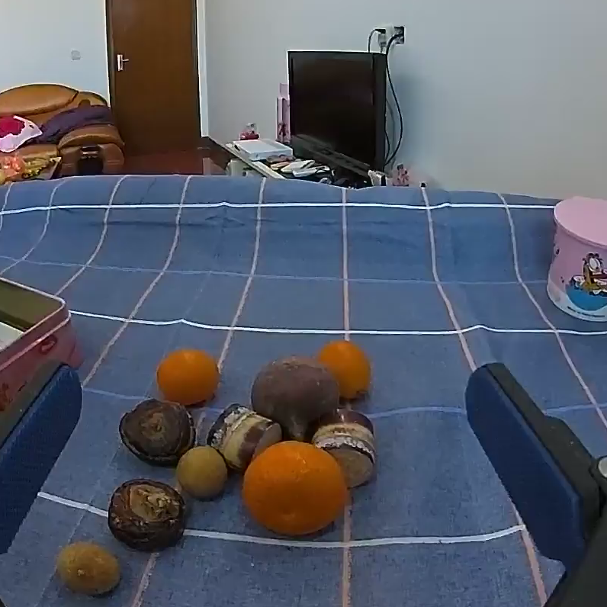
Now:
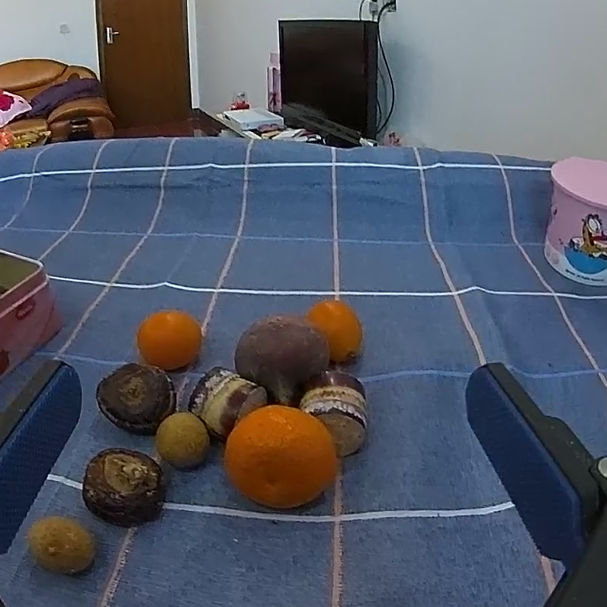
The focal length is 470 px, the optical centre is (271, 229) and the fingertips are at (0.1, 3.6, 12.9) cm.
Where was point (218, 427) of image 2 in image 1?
[236, 460]
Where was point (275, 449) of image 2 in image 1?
[290, 481]
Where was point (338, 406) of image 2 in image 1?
[348, 442]
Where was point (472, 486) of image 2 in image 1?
[471, 515]
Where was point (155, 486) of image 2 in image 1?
[177, 515]
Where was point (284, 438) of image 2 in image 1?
[298, 471]
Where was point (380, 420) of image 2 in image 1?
[387, 454]
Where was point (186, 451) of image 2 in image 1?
[205, 482]
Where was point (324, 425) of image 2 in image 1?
[335, 459]
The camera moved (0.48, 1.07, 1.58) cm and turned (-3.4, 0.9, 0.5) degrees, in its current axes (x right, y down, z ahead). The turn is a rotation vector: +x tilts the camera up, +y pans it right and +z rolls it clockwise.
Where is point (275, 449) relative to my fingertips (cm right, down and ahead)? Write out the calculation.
In image 1: (290, 481)
Lens distortion: too large to triangulate
Depth ≈ 17.1 cm
Right of the camera ≈ 0.2 cm
Down from the camera ≈ 8.7 cm
From the fingertips = (right, down, depth) − fingertips = (0.2, 8.7, 17.1) − (0.1, 3.6, 12.9) = (0.1, 5.1, 4.2) cm
If I closed now, would that point be between the fingertips? no
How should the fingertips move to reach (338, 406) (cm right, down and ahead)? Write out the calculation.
In image 1: (348, 442)
Lens distortion: too large to triangulate
Depth ≈ 20.3 cm
Right of the camera ≈ 3.1 cm
Down from the camera ≈ 8.1 cm
From the fingertips = (right, down, depth) − fingertips = (3.1, 8.1, 20.3) − (0.1, 3.6, 12.9) = (3.0, 4.5, 7.4) cm
If I closed now, would that point be between the fingertips? no
